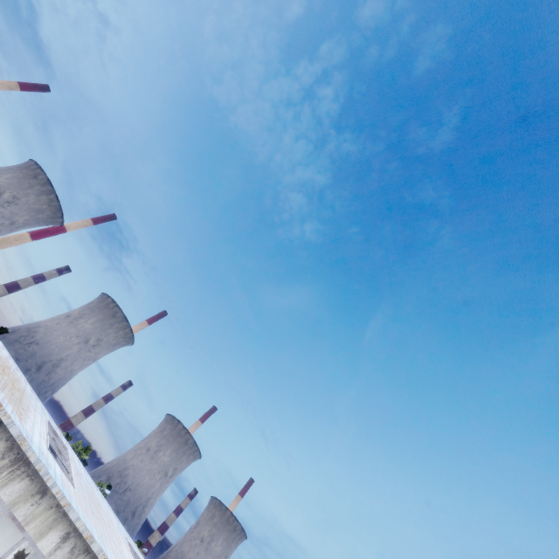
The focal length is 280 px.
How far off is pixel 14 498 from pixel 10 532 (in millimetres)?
18028

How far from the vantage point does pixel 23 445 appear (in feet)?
28.3

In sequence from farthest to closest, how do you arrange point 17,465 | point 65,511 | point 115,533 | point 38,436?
point 115,533
point 38,436
point 65,511
point 17,465

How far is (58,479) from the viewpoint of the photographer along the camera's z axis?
9445 millimetres

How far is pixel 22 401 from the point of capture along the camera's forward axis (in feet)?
36.9

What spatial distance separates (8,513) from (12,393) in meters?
3.90

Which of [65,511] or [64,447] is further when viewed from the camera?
[64,447]

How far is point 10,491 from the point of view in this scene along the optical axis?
856cm

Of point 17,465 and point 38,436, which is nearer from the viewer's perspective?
point 17,465

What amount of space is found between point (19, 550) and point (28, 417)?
18017 mm

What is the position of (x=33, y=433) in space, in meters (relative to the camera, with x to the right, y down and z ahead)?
(-8.77, 5.50, 9.97)

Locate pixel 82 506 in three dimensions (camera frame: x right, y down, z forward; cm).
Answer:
(-739, 851, 1049)

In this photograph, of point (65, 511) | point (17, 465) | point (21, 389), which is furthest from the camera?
point (21, 389)

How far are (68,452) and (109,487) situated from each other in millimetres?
57311

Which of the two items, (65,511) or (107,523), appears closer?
(65,511)

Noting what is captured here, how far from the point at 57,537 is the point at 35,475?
7.17ft

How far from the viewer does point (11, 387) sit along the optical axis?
1095 cm

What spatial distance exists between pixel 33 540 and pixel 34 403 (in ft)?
21.7

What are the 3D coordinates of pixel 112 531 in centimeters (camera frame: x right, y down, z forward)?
(-776, 1169, 1296)

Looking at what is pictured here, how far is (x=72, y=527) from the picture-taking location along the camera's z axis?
9.42m

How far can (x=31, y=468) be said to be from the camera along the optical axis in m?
8.96

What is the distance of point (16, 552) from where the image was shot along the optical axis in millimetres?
19109

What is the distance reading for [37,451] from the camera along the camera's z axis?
30.2 feet
